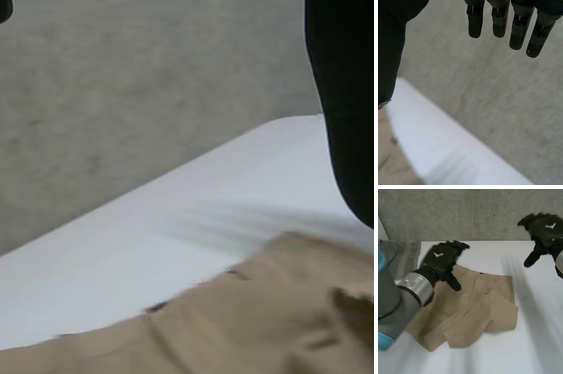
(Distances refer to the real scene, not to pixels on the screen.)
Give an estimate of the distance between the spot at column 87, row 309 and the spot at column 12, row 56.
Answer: 40.1 centimetres.
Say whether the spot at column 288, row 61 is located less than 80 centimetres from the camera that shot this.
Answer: No.
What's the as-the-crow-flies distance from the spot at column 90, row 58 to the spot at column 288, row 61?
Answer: 48.3 centimetres.
